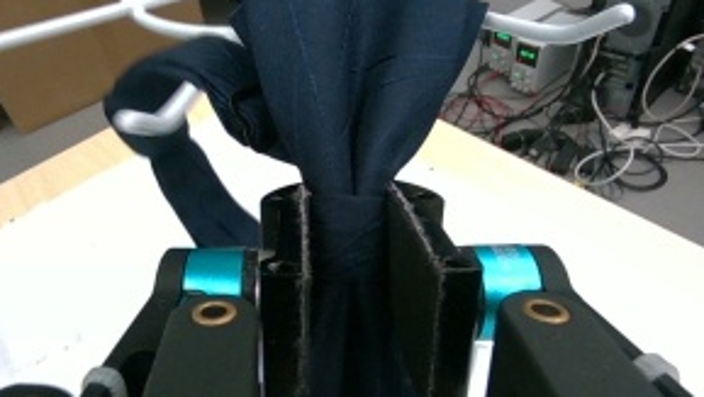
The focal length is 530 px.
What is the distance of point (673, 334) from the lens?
0.959 feet

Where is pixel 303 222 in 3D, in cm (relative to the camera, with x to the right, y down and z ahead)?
(-0.8, 0.4, 9.0)

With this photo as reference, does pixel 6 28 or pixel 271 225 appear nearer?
pixel 271 225

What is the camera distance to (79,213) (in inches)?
15.29

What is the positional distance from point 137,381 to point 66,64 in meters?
1.854

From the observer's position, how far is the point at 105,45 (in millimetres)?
1677

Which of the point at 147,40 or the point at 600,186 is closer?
the point at 600,186

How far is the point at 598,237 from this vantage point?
369mm

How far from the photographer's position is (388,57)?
103mm

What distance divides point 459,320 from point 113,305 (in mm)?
301

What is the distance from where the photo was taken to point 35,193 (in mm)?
435

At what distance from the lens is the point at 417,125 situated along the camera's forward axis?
0.108 meters

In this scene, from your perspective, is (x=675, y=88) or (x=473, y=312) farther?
(x=675, y=88)

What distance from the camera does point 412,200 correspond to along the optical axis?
0.316 feet

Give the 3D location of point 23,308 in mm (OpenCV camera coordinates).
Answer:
(-216, 72, 324)

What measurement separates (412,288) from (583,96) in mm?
1572

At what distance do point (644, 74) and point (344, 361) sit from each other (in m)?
1.525
